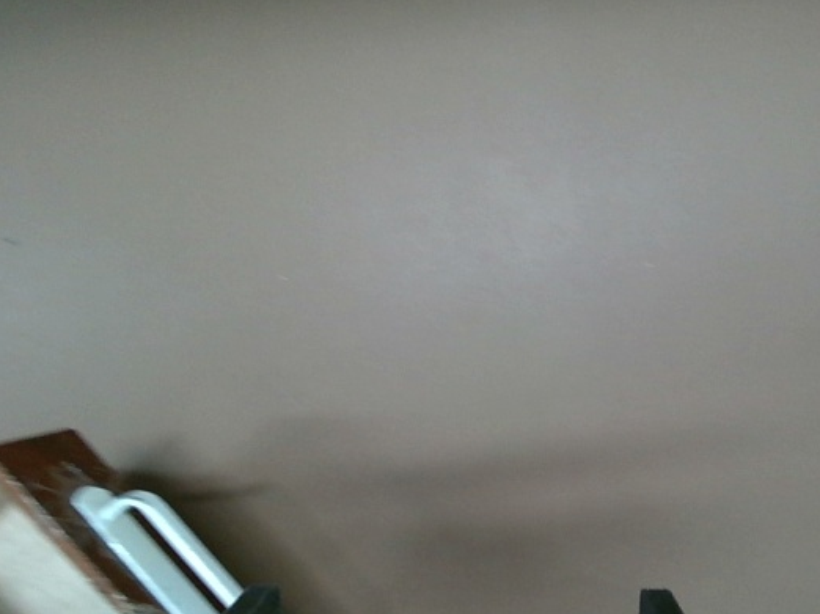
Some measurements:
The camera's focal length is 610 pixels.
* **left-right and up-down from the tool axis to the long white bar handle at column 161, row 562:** Left 21.2 centimeters / down 11.2 centimeters.
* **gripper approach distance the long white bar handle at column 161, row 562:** 22.4 centimeters.
